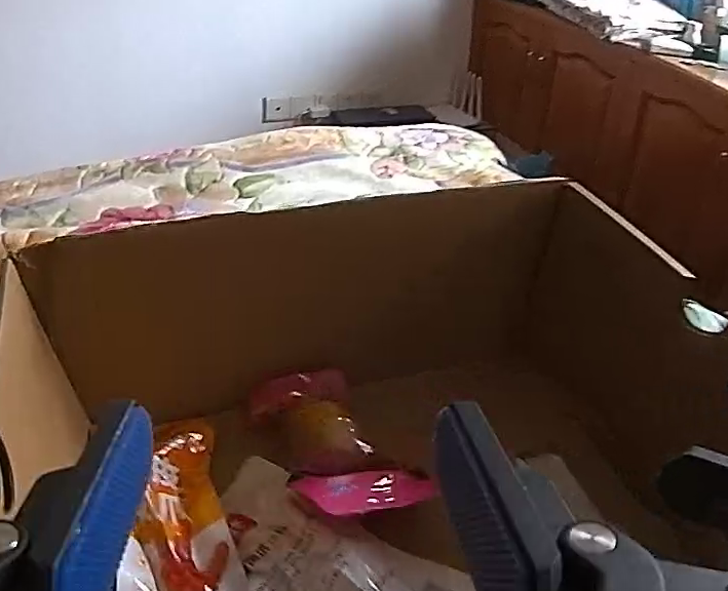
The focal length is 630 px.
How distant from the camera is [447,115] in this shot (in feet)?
7.10

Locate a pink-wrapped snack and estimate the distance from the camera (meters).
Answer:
(333,444), 0.303 meters

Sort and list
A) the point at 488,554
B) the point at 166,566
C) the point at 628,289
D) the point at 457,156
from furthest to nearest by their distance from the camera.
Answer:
the point at 457,156, the point at 628,289, the point at 166,566, the point at 488,554

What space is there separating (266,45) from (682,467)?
6.439 ft

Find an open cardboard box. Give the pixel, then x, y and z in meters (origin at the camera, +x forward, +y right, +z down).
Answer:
(302, 280), at (0.319, -0.031, -0.008)

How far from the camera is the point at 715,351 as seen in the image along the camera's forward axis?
0.878 feet

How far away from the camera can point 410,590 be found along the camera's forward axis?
252 mm

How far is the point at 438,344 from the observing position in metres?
0.39

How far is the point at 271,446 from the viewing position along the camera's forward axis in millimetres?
330

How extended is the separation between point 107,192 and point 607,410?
98.2 centimetres

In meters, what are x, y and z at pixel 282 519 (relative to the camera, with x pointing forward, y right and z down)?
(0.281, -0.036, 0.105)

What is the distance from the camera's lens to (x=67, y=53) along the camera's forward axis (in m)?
1.62

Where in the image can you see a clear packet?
(364,588)

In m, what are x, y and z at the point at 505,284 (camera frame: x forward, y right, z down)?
(0.379, 0.086, -0.006)

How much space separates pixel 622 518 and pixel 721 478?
204mm

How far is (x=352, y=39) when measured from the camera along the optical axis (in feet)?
6.48

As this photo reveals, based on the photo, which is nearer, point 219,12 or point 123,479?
point 123,479

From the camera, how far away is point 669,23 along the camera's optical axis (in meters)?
1.50

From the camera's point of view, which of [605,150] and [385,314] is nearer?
[385,314]

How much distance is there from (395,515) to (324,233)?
0.476ft
